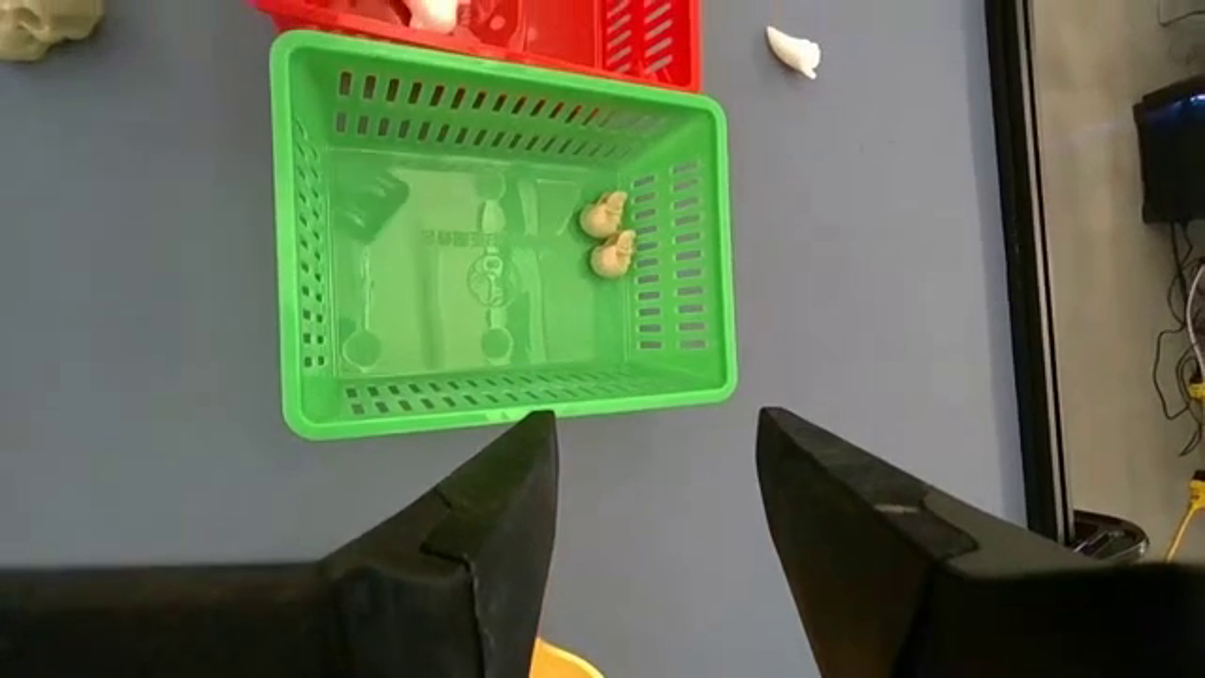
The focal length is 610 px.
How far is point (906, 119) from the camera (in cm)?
36.5
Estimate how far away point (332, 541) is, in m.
0.217
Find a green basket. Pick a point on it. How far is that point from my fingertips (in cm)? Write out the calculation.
Where the fingertips would meet: at (656, 442), depth ≈ 10.9 cm
Green basket: at (458, 328), depth ≈ 23.9 cm
Ahead = object depth − fingertip depth = 23.9 − 10.9 = 13.0 cm
Right of the fingertips ≈ -6.5 cm
Down from the fingertips ≈ -2.2 cm
Straight-line distance = √(ahead² + right² + down²) = √(13.0² + (-6.5)² + (-2.2)²) = 14.7 cm
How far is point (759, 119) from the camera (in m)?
0.314
